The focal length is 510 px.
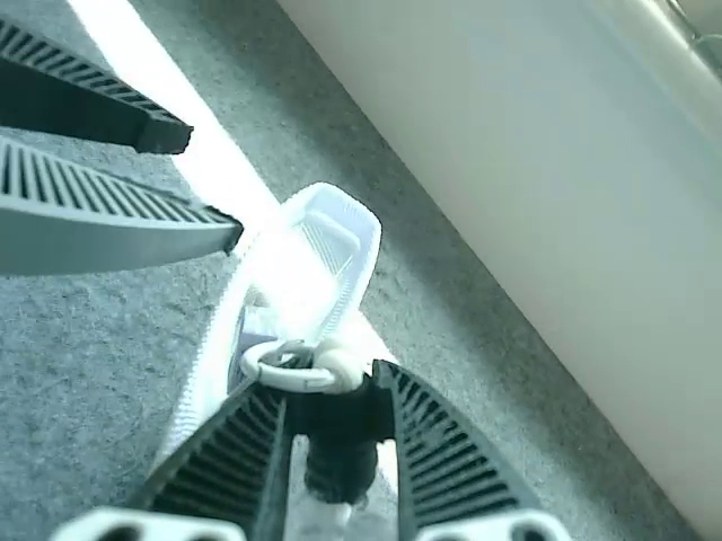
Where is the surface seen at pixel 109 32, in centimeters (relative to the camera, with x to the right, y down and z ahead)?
(-22.7, -20.7, 44.0)

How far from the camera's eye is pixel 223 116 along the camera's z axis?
0.46m

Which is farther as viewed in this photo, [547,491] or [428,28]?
[428,28]

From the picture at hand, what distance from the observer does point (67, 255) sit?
10.4 cm

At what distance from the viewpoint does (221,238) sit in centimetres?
14.2

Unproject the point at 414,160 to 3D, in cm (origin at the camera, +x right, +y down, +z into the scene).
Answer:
(4.6, -12.3, 56.2)

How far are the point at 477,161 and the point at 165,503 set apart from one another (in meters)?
0.48

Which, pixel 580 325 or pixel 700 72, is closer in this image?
pixel 700 72

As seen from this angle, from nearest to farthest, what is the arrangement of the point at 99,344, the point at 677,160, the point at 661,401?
the point at 99,344, the point at 677,160, the point at 661,401

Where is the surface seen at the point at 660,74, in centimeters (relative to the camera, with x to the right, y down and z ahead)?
(21.4, -14.6, 37.9)

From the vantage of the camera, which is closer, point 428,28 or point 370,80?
point 428,28

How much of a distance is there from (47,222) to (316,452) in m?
0.07

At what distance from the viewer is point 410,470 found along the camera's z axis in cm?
8.7

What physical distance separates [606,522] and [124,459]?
40.6cm

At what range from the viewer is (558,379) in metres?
0.52

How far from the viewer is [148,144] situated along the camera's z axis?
0.16 metres

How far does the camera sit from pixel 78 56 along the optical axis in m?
0.15

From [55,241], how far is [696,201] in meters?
0.44

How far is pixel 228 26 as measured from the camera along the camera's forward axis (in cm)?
53.0

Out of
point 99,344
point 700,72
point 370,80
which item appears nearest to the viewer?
point 99,344

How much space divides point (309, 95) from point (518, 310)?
0.32m

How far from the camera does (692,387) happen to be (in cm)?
46.0

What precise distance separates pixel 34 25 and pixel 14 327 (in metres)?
0.26
